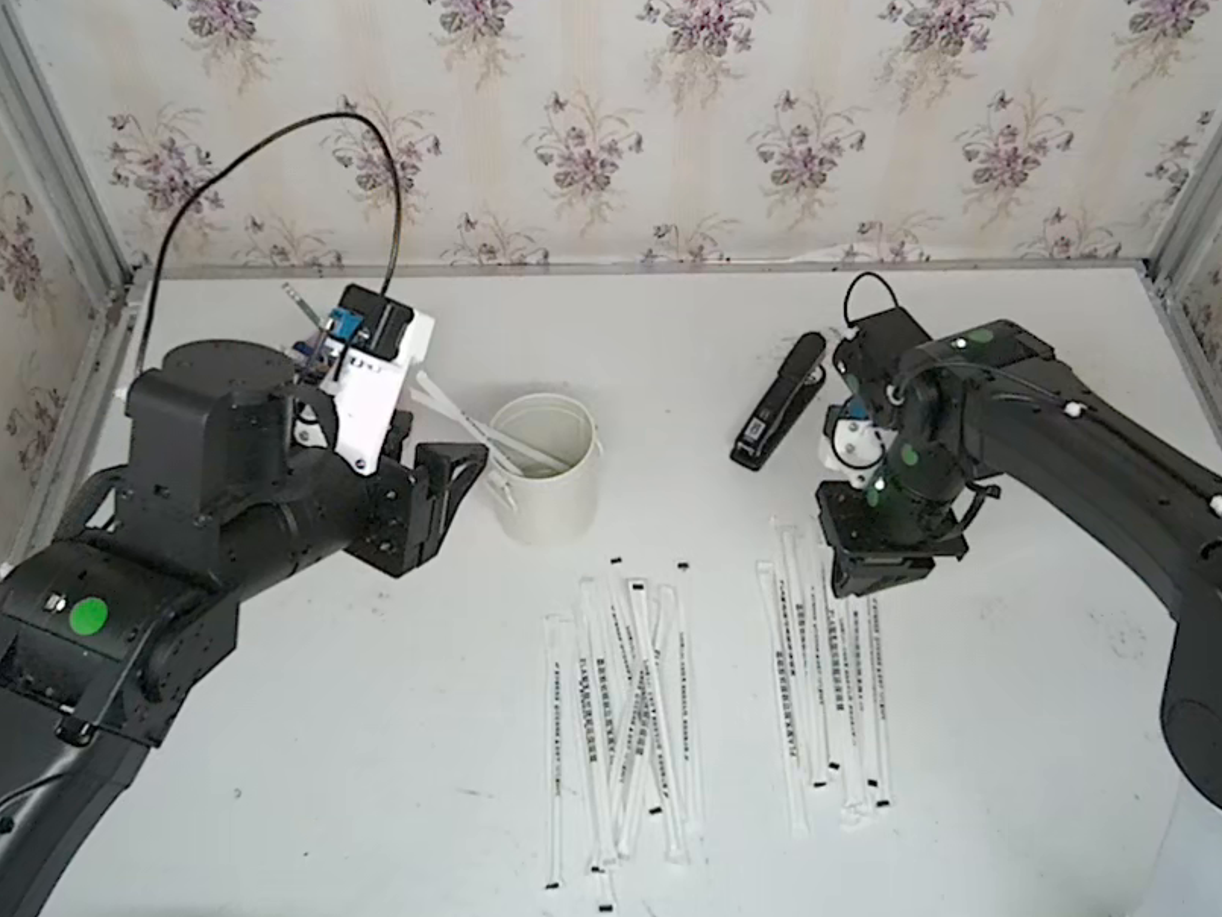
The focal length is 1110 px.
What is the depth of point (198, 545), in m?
0.48
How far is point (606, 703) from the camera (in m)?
0.91
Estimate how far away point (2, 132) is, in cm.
107.0
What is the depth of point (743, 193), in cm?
120.8
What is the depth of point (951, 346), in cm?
68.0
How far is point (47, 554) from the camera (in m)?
0.47
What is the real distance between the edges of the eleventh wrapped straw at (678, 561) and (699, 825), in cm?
22.3
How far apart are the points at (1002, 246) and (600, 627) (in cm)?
66.6
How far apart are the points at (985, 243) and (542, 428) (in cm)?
59.7
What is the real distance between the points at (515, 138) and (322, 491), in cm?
66.6
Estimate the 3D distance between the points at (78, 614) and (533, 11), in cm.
75.1
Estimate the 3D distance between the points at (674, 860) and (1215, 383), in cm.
79.3
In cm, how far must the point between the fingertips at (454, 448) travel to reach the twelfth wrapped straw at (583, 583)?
34.4
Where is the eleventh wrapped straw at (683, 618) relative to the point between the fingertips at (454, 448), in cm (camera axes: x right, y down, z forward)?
16.0, 16.5, 27.6
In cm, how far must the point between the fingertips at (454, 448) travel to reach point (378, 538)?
10.1
